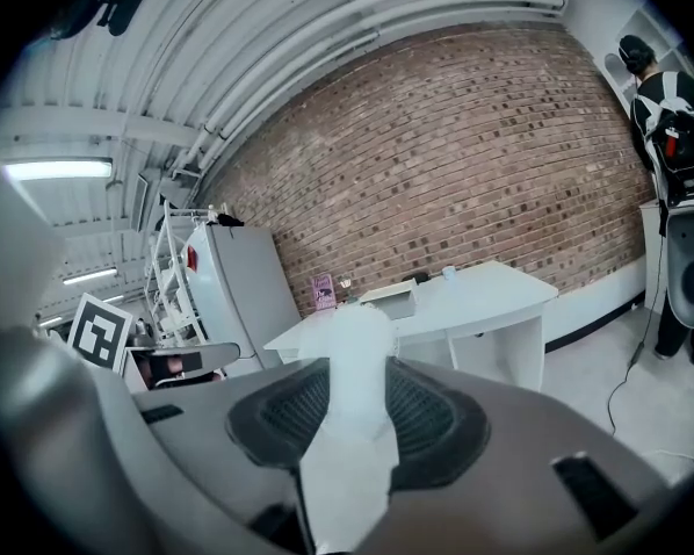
By what amount is point (280, 304) deeper than point (218, 296)?
Approx. 0.323 meters.
Where along the depth axis is point (503, 215), counting from the camera?
Approx. 0.758 meters.
Depth comparison between point (369, 391) and point (309, 222): which is farther?
Point (309, 222).
Compute the norm of the vector from point (503, 215) to point (452, 138).
Approx. 0.545 meters.
Along the viewing direction, how far away is point (433, 153)?
Approx. 0.838 meters.
